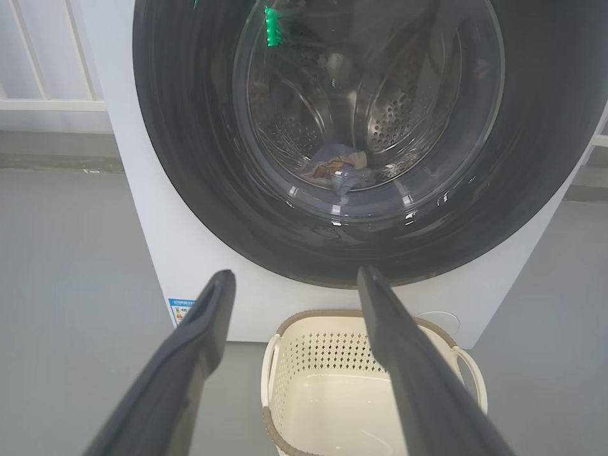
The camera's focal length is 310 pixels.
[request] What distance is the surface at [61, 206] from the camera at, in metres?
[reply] 0.927 m
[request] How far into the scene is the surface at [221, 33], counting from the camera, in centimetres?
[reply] 30.6 cm
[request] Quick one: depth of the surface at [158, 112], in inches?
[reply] 12.2 in
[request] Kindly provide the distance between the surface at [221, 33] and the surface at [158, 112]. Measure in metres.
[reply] 0.103 m
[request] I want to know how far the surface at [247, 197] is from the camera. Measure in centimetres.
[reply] 39.3 cm
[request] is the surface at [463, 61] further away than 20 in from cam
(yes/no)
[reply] No
